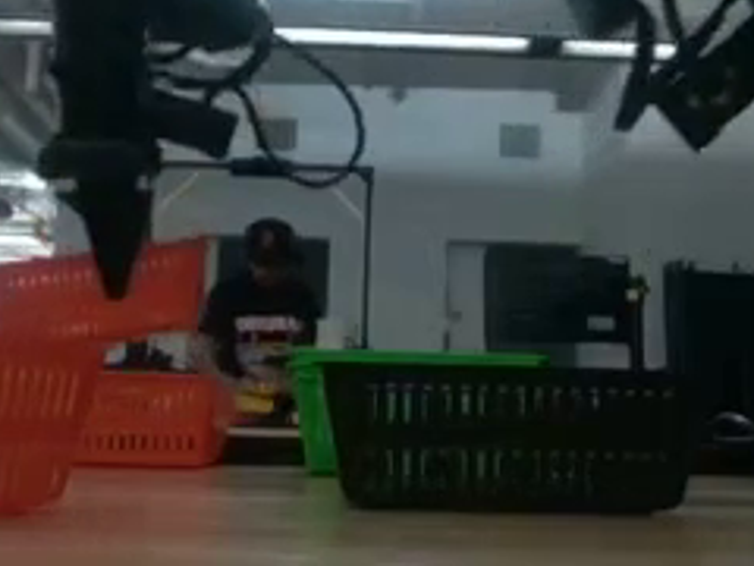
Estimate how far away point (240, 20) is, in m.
0.676
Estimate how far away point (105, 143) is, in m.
0.561
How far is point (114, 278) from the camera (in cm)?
65.7
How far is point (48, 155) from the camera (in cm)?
55.7
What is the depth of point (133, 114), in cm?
62.6
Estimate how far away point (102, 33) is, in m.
0.610
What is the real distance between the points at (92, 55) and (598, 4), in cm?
31.6
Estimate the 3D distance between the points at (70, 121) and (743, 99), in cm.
38.7
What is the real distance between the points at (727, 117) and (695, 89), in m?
0.027
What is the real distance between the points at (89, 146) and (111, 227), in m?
0.093
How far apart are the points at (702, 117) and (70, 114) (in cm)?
37.4
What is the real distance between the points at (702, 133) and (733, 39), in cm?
4.1
